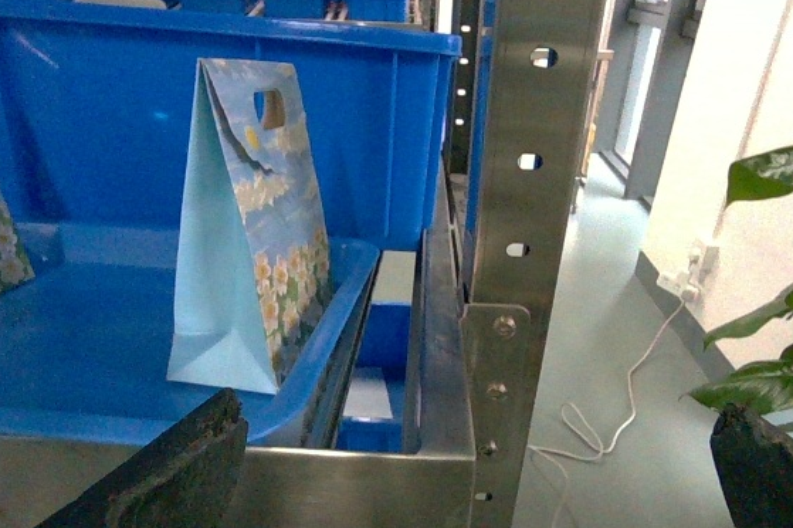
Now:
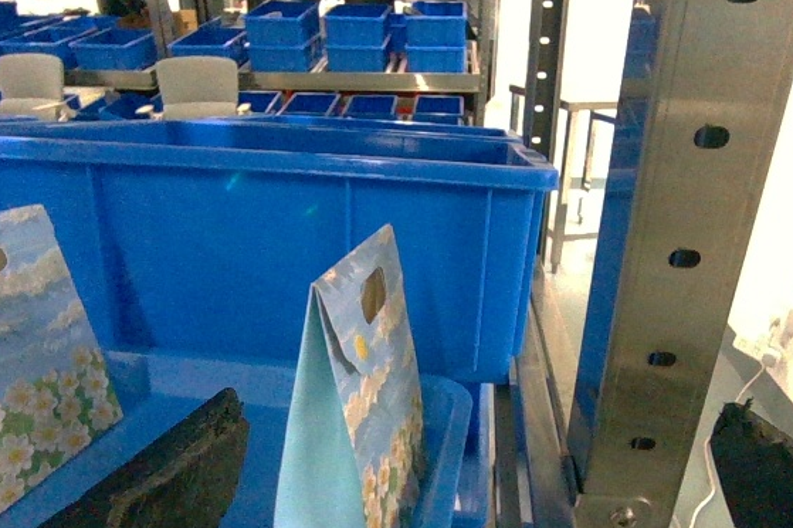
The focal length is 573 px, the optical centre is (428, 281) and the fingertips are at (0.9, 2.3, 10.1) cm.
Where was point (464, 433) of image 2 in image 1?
[368, 271]
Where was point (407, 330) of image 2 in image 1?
[312, 170]
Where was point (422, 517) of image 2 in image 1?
[321, 326]
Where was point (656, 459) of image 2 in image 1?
[531, 264]
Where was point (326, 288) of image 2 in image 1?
[215, 68]
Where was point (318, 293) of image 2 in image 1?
[205, 68]
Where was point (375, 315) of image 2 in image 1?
[272, 128]
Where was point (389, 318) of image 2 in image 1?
[288, 141]
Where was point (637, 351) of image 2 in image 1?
[508, 154]
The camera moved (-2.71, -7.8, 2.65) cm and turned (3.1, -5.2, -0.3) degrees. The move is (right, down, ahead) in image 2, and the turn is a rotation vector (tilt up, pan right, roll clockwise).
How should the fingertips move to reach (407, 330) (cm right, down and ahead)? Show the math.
In image 1: (312, 170)
Lens distortion: small
Corrected for the turn = (312, 170) rotated by (-3.1, 5.2, 0.3) degrees = (367, 203)
Disparity in y = 203 - 330 = -127 px
Pixels from centre = 203 - 281 = -78 px
Depth = (focal length * move down - pixels from centre * move ahead) / disparity = (573 * (-7.8) - (-78) * 2.65) / (-127) = (-4469.4 - (-206.7)) / (-127) = -4262.7 / (-127) = 33.6 cm
Right of the camera = (x - centre x) * depth / focal length = (407 - 428) * 33.6 / 573 = -1.2 cm
Down from the camera = (y - centre y) * depth / focal length = (330 - 281) * 33.6 / 573 = 2.9 cm
From the fingertips = (right, down, depth) - fingertips = (-1.2, 2.9, 33.6) - (0.9, 2.3, 10.1) = (-2.1, 0.6, 23.5) cm
Between the fingers? no
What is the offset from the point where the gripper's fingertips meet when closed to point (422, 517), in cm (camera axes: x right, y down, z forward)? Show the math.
In image 1: (321, 326)
Lens distortion: small
Corrected for the turn = (321, 326) rotated by (-3.1, 5.2, 0.3) degrees = (373, 356)
Disparity in y = 356 - 517 = -161 px
Pixels from centre = 356 - 281 = 75 px
Depth = (focal length * move down - pixels from centre * move ahead) / disparity = (573 * (-7.8) - 75 * 2.65) / (-161) = (-4469.4 - 198.75) / (-161) = -4668.15 / (-161) = 29.0 cm
Right of the camera = (x - centre x) * depth / focal length = (422 - 428) * 29.0 / 573 = -0.3 cm
Down from the camera = (y - centre y) * depth / focal length = (517 - 281) * 29.0 / 573 = 11.9 cm
From the fingertips = (right, down, depth) - fingertips = (-0.3, 11.9, 29.0) - (0.9, 2.3, 10.1) = (-1.2, 9.6, 18.9) cm
Between the fingers? no
